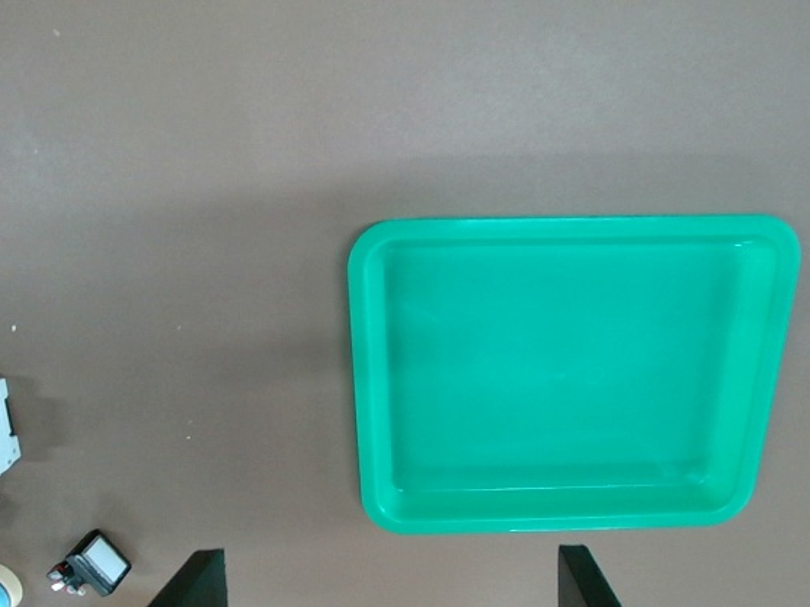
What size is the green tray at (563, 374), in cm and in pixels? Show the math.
Actual size ≈ 33.1 cm
Edge pixels: (355, 377), (776, 371)
Apparent size = √((776 - 355)² + (377 - 371)²) = 421 px
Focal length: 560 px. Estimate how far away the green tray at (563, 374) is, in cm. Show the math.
Distance from the camera = focal length · actual size / apparent size = 560 · 33.1 / 421 = 44.0 cm
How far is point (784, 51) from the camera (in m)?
0.385
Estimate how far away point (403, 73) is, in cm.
38.6
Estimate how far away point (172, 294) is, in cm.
43.5
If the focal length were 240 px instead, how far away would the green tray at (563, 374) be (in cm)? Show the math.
Distance from the camera = focal length · actual size / apparent size = 240 · 33.1 / 421 = 18.9 cm
